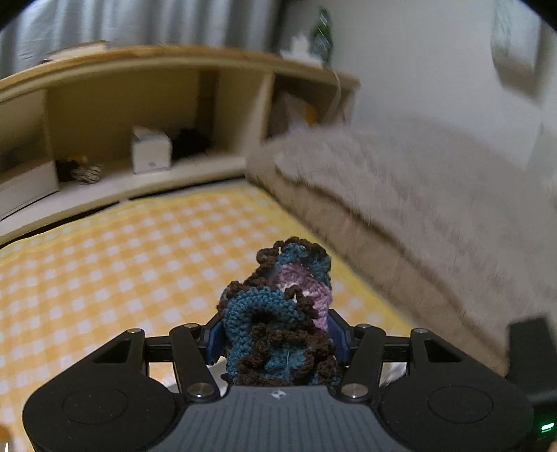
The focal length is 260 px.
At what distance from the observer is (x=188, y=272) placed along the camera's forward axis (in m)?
0.355

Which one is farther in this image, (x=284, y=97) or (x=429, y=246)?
(x=284, y=97)

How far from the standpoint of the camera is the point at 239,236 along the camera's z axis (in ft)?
1.438

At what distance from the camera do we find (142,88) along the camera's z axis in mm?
516

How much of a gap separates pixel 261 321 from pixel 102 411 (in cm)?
7.5

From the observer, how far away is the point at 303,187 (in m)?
0.468

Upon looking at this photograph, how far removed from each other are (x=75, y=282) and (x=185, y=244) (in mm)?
189

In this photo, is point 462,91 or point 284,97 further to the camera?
point 284,97

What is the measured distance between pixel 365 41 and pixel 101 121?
802 mm

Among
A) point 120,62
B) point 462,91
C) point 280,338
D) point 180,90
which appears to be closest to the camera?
point 280,338

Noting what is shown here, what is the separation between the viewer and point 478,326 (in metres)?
0.285

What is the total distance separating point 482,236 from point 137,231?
546 millimetres

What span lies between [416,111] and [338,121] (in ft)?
0.867

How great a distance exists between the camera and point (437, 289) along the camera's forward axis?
33.8cm

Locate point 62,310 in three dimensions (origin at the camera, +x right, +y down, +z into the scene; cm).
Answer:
(-28.6, 7.6, 25.0)

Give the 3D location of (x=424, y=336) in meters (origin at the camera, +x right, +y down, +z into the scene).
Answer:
(0.054, 0.030, 0.081)

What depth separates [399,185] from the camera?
1.183ft

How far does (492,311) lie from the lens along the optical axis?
269mm

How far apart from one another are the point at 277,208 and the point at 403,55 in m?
0.594

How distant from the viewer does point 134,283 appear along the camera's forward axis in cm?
31.7

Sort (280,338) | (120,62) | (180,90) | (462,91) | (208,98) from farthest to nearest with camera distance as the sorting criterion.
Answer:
(208,98) → (180,90) → (462,91) → (120,62) → (280,338)

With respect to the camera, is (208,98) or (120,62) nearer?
(120,62)

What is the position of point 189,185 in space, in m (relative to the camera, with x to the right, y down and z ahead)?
(-0.200, -0.155, 0.549)
